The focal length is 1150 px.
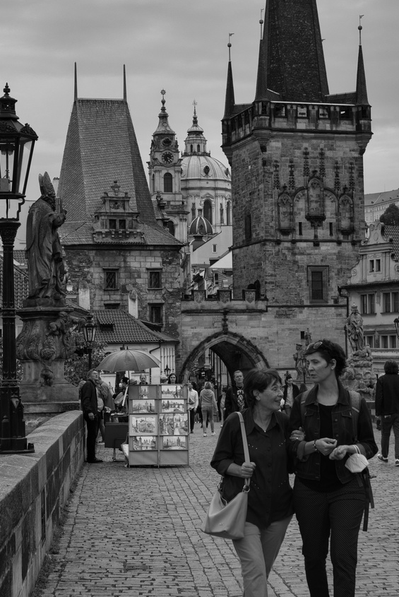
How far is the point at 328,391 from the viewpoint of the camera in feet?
21.1

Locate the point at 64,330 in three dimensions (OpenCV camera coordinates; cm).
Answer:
(-190, 46, 1616)

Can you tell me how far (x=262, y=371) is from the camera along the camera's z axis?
21.7 feet

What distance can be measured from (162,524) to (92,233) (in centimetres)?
5660

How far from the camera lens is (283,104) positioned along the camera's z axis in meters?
70.4

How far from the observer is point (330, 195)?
69848 mm

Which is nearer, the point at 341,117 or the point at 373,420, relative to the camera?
the point at 373,420

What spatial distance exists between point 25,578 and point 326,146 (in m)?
64.7

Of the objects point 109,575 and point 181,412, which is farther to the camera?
point 181,412

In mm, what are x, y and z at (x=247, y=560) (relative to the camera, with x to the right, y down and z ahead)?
(265, 1444, 6308)

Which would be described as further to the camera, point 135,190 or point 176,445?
point 135,190

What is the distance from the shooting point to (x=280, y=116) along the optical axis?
70.1m

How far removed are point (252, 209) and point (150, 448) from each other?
175 ft

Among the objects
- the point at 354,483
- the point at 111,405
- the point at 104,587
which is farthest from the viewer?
the point at 111,405

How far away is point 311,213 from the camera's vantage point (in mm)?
69289

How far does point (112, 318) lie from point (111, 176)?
14.7 meters

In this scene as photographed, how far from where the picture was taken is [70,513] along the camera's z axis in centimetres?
1170

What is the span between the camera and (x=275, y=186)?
2724 inches

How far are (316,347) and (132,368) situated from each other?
16.7 metres

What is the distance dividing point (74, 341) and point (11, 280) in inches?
725

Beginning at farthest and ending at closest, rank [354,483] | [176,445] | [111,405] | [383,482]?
1. [111,405]
2. [176,445]
3. [383,482]
4. [354,483]

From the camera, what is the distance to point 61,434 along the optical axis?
436 inches

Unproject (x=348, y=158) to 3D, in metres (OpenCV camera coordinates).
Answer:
(9.16, -8.60, 70.48)
